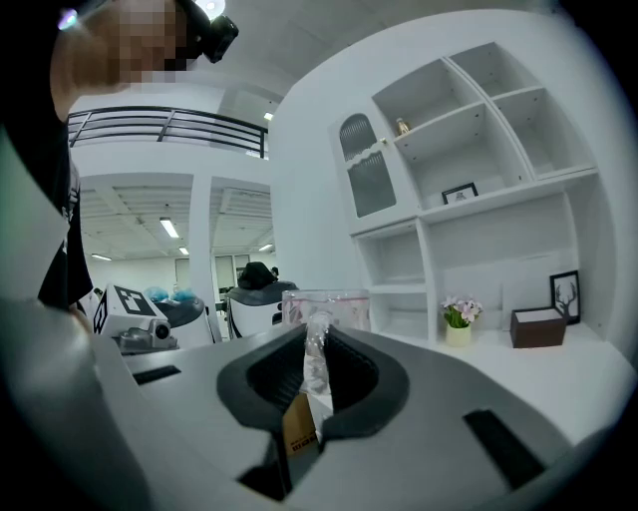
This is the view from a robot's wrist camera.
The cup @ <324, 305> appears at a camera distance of 4.7 inches.
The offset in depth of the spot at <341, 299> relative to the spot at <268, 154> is -76.3 inches.
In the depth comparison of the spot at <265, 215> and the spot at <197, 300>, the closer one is the spot at <197, 300>.
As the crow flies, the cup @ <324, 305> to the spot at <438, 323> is 25.6 inches.
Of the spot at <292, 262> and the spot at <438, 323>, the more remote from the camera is the spot at <292, 262>.
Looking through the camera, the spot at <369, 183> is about 22.7 inches away.
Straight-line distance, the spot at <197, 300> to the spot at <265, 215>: 110.9 inches.
